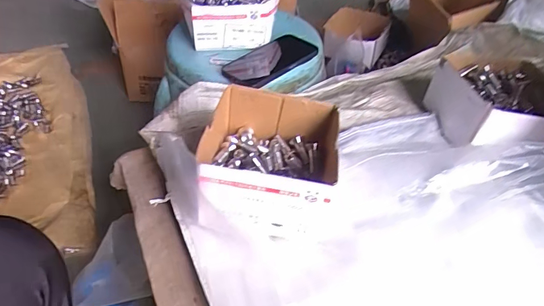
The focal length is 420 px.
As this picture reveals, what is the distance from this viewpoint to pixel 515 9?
74.6 centimetres

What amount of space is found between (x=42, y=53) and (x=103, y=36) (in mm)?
184

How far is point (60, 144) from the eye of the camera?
3.319 ft

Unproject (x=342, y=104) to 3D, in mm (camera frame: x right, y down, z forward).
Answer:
(103, -71, 614)

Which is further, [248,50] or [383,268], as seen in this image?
[248,50]

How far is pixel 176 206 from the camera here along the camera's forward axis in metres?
0.445

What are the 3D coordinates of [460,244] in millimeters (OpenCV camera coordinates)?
(187, 90, 414)

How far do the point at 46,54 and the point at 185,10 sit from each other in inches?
31.37

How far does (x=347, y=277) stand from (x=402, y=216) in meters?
0.095

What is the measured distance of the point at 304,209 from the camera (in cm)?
39.5

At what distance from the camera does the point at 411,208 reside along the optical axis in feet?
1.417

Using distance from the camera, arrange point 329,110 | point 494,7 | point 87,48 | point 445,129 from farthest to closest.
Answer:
point 87,48
point 494,7
point 445,129
point 329,110

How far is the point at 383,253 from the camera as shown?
15.85 inches

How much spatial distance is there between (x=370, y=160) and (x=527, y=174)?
0.516 feet

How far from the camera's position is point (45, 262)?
34.3 cm

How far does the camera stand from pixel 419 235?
1.373ft

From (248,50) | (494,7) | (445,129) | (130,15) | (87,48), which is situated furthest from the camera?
(87,48)

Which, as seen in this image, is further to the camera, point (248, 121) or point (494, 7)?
point (494, 7)

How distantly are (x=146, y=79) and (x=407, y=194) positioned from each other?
2.684ft

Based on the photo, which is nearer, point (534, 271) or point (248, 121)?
point (534, 271)

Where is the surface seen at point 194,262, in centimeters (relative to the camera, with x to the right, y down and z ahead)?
(-7.4, 10.6, 40.5)

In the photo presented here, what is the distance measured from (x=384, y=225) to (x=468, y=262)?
0.085 meters

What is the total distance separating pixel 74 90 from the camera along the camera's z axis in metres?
1.215
